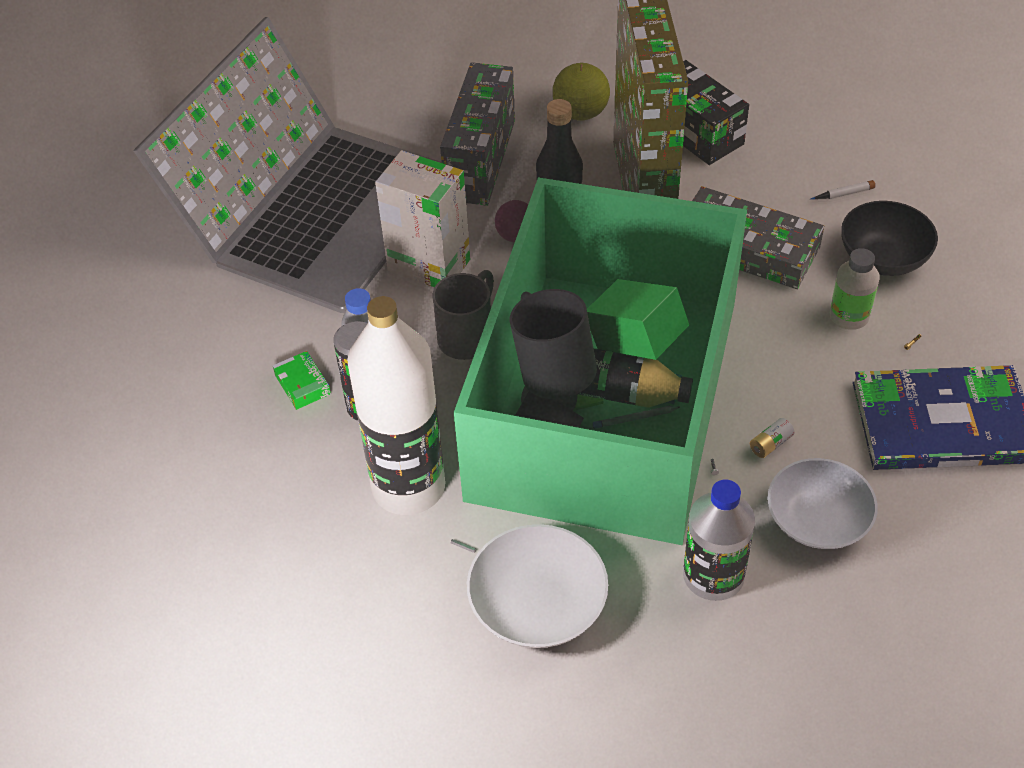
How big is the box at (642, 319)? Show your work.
Physical size ~ 11.7 cm
Edge pixels: (587, 312), (687, 326)
Apparent size = sqrt((687 - 587)**2 + (326 - 312)**2) = 101 px
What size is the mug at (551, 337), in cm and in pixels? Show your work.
Physical size ~ 12.5 cm
Edge pixels: (543, 290), (562, 397)
Apparent size = sqrt((562 - 543)**2 + (397 - 290)**2) = 109 px
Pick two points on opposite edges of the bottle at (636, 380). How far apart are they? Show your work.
Physical size ~ 5.6 cm
Edge pixels: (632, 404), (641, 357)
Apparent size = sqrt((641 - 632)**2 + (404 - 357)**2) = 48 px
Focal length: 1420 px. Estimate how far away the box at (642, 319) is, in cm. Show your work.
Depth = focal length * physical size / apparent size = 1420 * 11.7 / 101 = 164.5 cm
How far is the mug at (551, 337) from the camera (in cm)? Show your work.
Depth = focal length * physical size / apparent size = 1420 * 12.5 / 109 = 162.8 cm
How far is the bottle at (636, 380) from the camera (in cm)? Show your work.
Depth = focal length * physical size / apparent size = 1420 * 5.6 / 48 = 165.7 cm
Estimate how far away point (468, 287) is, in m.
1.795
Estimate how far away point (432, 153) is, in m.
2.049
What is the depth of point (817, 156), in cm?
202.1
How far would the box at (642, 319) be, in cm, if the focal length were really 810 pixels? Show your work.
Depth = focal length * physical size / apparent size = 810 * 11.7 / 101 = 93.8 cm
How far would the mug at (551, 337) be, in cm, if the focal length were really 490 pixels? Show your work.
Depth = focal length * physical size / apparent size = 490 * 12.5 / 109 = 56.2 cm
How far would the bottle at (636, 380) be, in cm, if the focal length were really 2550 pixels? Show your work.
Depth = focal length * physical size / apparent size = 2550 * 5.6 / 48 = 297.5 cm
